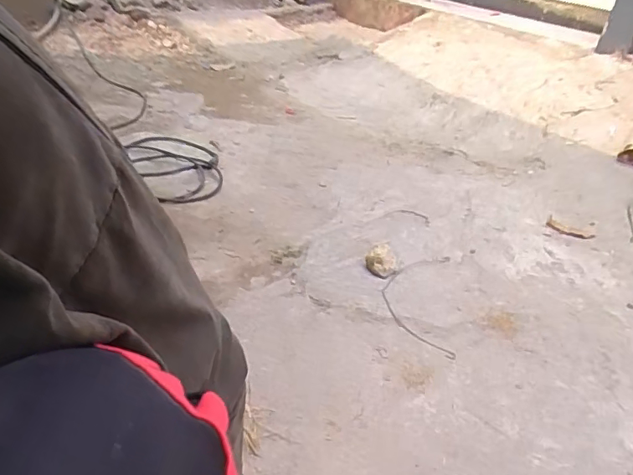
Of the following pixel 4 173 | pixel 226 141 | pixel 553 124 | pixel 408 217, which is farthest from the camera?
pixel 553 124

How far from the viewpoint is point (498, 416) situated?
2.429 feet

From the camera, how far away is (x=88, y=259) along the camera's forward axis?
22.4 cm

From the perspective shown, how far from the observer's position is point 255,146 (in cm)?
156.4

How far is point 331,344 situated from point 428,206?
0.575 m

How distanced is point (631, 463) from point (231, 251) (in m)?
0.775

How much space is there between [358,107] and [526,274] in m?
1.103

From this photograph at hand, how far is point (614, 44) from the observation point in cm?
218.1

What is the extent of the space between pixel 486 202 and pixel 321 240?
52.9 centimetres

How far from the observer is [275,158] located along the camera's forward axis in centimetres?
150.3

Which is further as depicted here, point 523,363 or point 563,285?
point 563,285

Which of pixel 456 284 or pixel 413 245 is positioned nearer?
pixel 456 284

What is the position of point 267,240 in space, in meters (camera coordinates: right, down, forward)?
(-0.109, 0.006, 1.110)

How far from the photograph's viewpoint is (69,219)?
208 millimetres

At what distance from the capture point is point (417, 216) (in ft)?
4.032

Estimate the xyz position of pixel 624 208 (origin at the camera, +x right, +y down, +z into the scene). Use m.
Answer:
(0.845, -0.080, 1.367)

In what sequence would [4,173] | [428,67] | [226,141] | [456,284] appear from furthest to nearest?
1. [428,67]
2. [226,141]
3. [456,284]
4. [4,173]

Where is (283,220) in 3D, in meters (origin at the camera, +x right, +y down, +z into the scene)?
(-0.080, -0.040, 1.201)

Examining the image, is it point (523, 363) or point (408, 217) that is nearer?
point (523, 363)

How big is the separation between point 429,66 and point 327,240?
59.60 inches

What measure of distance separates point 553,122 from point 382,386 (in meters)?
1.466

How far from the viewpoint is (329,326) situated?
0.880 metres

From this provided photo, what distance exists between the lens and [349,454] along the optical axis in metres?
0.660
